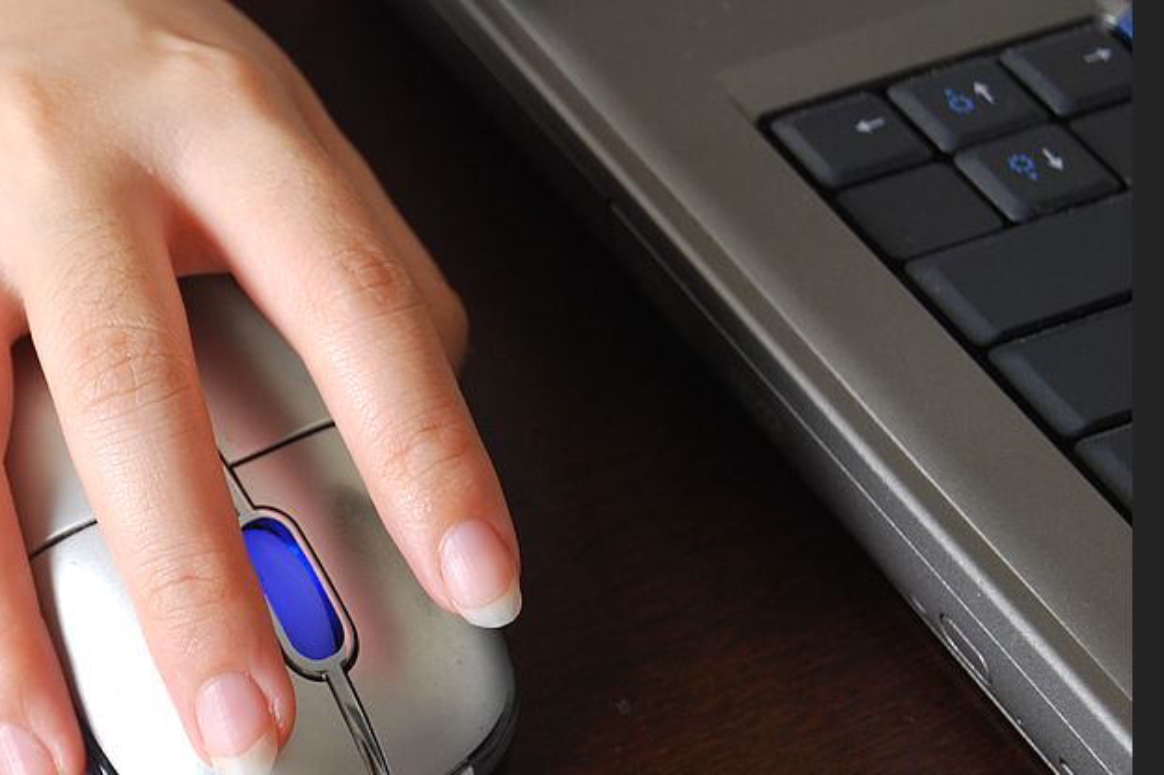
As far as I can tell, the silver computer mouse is 0.381m from the camera.
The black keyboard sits 0.408m from the camera.
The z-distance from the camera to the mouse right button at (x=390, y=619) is 0.381m.
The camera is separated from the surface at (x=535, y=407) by 0.437m.
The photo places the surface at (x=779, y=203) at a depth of 0.413m.
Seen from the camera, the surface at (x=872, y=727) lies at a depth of 0.394m.
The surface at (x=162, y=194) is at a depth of 0.413m.
